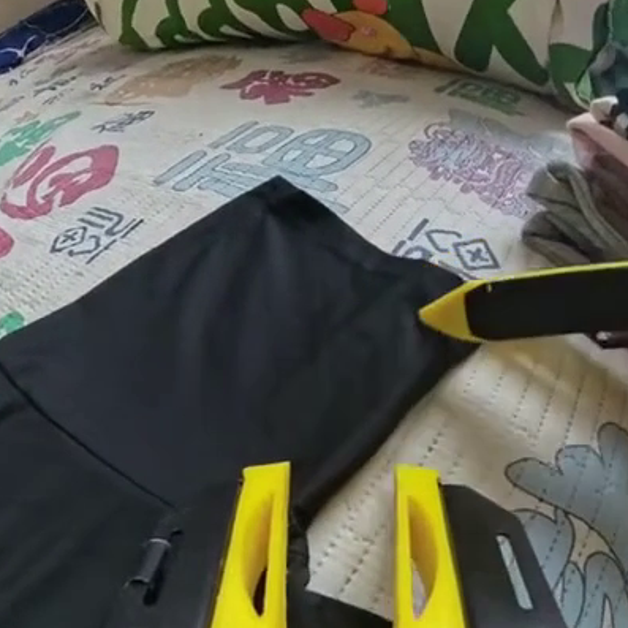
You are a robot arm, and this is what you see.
**Of the point at (298, 133) and the point at (83, 522), which sits deeper in the scene?**
the point at (298, 133)

**Which of the two, the point at (587, 166) or the point at (326, 102), is further from the camera?**
the point at (326, 102)

**Is the point at (219, 450) more distant from the camera than 40 cm?**
no

